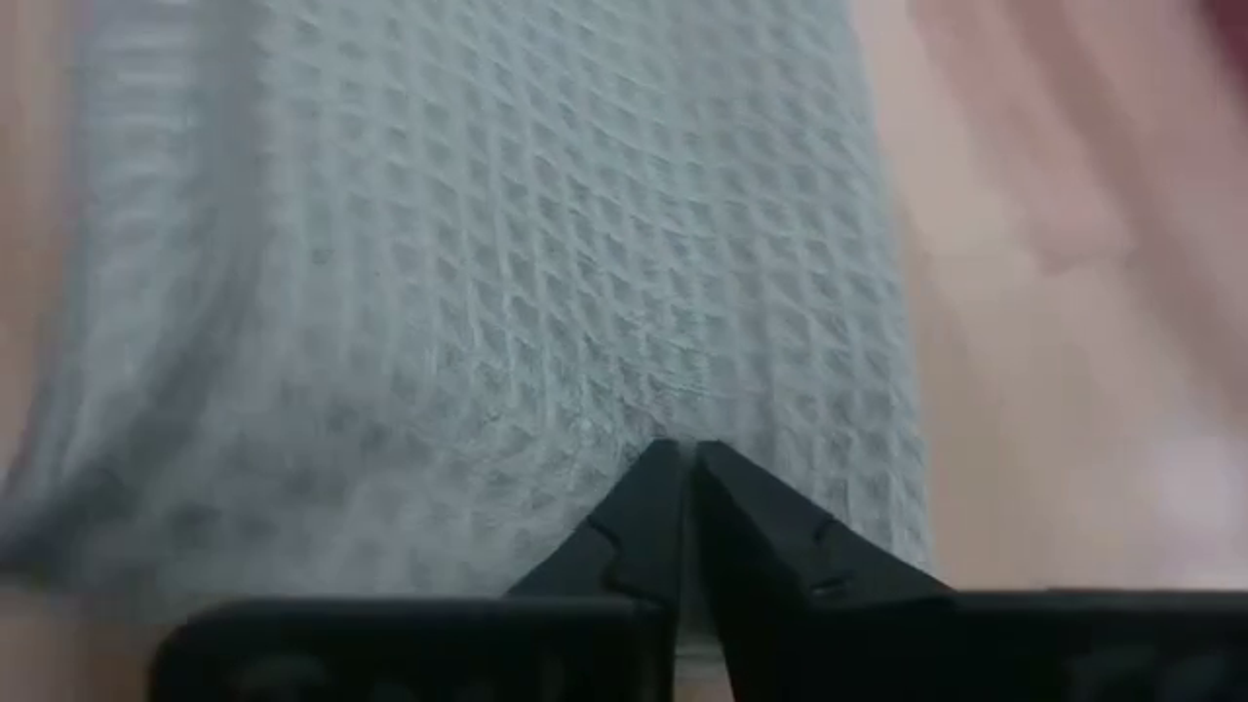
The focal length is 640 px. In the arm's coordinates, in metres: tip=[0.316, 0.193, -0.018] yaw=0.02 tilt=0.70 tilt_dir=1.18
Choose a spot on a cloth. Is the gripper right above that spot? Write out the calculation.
Cloth: at (482, 244)
Spot straight below the gripper: (685, 463)
Gap right in the picture ≈ -0.037 m
Gap up in the picture ≈ 0.036 m
Picture right, in the arm's axes = (cos(yaw), sin(yaw)) = (cos(0.02), sin(0.02)) = (1.000, 0.020)
Picture up, in the arm's axes = (-sin(yaw), cos(yaw)) = (-0.020, 1.000)
Move = gap right × picture right + gap up × picture up = -0.037 × (1.000, 0.020) + 0.036 × (-0.020, 1.000) = (-0.038, 0.035) m
Target = tip + move = (0.316, 0.193) + (-0.038, 0.035) = (0.278, 0.228) m
Distance to move = √((-0.038)² + 0.035²) = 0.052 m
Lined up (within 0.02 m)? 0.052 ≥ 0.02, so no
